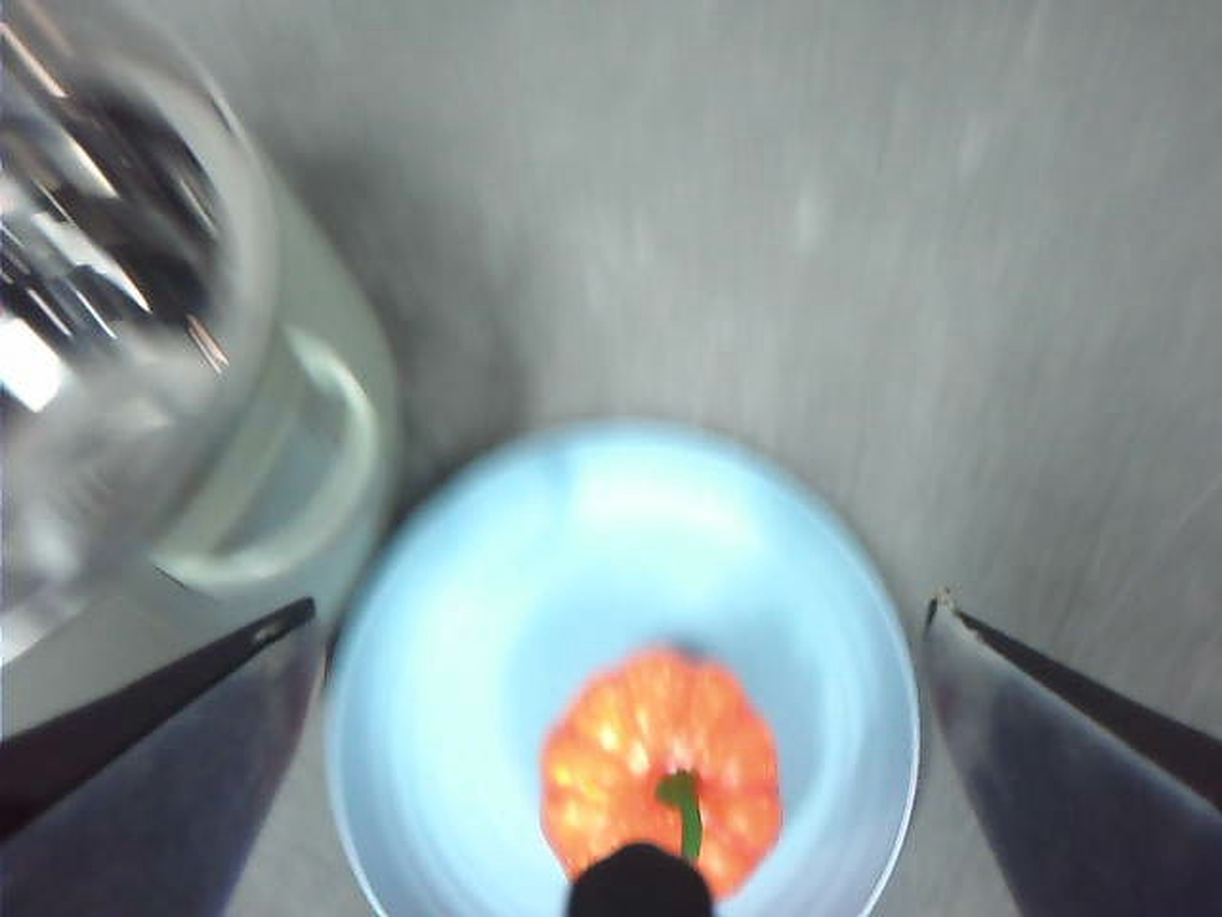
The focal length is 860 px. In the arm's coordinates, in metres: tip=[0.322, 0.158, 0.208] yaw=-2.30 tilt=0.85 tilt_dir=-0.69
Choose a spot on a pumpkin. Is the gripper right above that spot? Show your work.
Pumpkin: at (659, 759)
Going straight down, the gripper lands at: (639, 758)
Error right in the picture ≈ 0.006 m
Error up in the picture ≈ 0.000 m
Picture right, in the arm's axes = (cos(yaw), sin(yaw)) = (cos(-2.30), sin(-2.30)) = (-0.666, -0.746)
Picture up, in the arm's axes = (-sin(yaw), cos(yaw)) = (0.746, -0.666)
Move = error right × picture right + error up × picture up = 0.006 × (-0.666, -0.746) + 0.000 × (0.746, -0.666) = (-0.004, -0.004) m
Target = tip + move = (0.322, 0.158) + (-0.004, -0.004) = (0.318, 0.154) m
Length of the move = √((-0.004)² + (-0.004)²) = 0.006 m
Lined up (within 0.02 m)? 0.006 < 0.02, so yes
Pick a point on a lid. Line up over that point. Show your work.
Lid: at (138, 253)
Going straight down, the gripper lands at: (639, 758)
Error right in the picture ≈ -0.200 m
Error up in the picture ≈ 0.190 m
Picture right, in the arm's axes = (cos(yaw), sin(yaw)) = (cos(-2.30), sin(-2.30)) = (-0.666, -0.746)
Picture up, in the arm's axes = (-sin(yaw), cos(yaw)) = (0.746, -0.666)
Move = error right × picture right + error up × picture up = -0.200 × (-0.666, -0.746) + 0.190 × (0.746, -0.666) = (0.275, 0.023) m
Target = tip + move = (0.322, 0.158) + (0.275, 0.023) = (0.597, 0.181) m
Length of the move = √(0.275² + 0.023²) = 0.276 m
Already lined up (within 0.02 m)? 0.276 ≥ 0.02, so no
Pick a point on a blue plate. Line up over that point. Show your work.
Blue plate: at (587, 545)
Going straight down, the gripper lands at: (639, 758)
Error right in the picture ≈ -0.022 m
Error up in the picture ≈ 0.088 m
Picture right, in the arm's axes = (cos(yaw), sin(yaw)) = (cos(-2.30), sin(-2.30)) = (-0.666, -0.746)
Picture up, in the arm's axes = (-sin(yaw), cos(yaw)) = (0.746, -0.666)
Move = error right × picture right + error up × picture up = -0.022 × (-0.666, -0.746) + 0.088 × (0.746, -0.666) = (0.080, -0.042) m
Target = tip + move = (0.322, 0.158) + (0.080, -0.042) = (0.402, 0.116) m
Length of the move = √(0.080² + (-0.042)²) = 0.090 m
Already lined up (within 0.02 m)? 0.090 ≥ 0.02, so no
